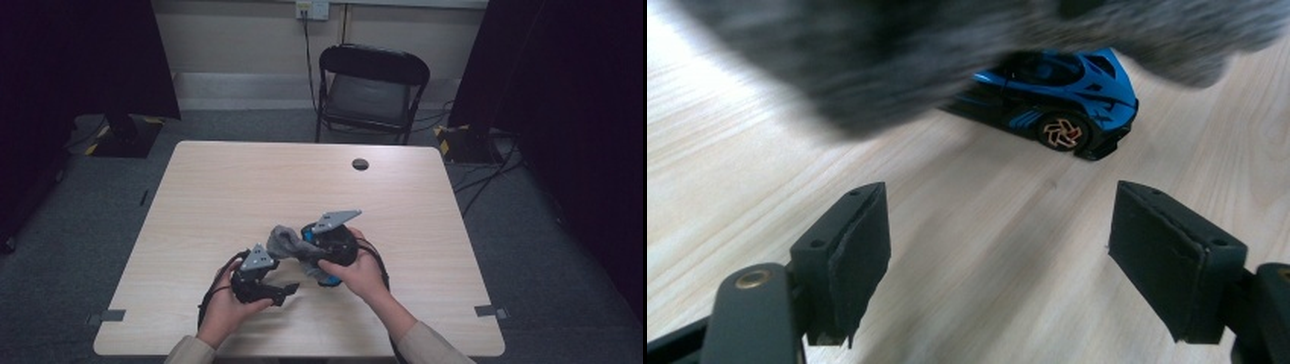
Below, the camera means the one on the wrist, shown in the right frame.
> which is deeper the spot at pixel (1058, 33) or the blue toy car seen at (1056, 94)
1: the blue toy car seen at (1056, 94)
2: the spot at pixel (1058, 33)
1
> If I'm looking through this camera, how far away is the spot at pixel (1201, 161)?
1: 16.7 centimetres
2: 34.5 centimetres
1
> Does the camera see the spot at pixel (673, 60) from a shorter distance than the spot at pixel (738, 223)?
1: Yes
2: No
2
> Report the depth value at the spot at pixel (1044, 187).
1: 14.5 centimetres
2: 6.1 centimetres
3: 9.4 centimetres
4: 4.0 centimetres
1
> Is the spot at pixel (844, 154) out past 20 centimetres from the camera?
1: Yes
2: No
2
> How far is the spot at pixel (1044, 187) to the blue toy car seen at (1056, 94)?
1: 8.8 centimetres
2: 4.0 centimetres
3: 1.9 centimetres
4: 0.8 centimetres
2
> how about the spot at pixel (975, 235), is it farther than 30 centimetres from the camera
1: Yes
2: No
2
